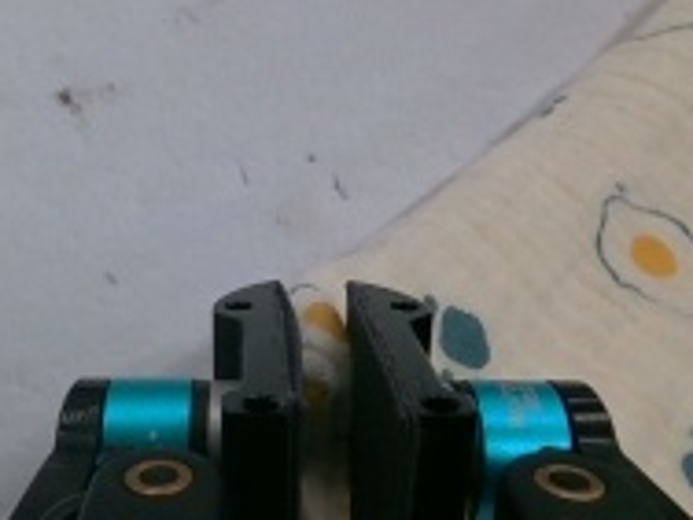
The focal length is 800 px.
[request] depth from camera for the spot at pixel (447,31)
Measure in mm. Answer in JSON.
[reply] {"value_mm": 222}
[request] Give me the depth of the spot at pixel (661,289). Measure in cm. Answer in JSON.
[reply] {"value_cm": 16.6}
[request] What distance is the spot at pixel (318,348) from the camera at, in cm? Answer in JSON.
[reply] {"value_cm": 11.2}
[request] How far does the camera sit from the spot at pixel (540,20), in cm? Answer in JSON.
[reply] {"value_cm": 24.0}
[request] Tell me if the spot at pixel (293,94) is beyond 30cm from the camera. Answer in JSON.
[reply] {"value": false}
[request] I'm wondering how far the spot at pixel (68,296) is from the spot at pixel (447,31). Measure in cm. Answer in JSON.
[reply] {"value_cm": 13.2}
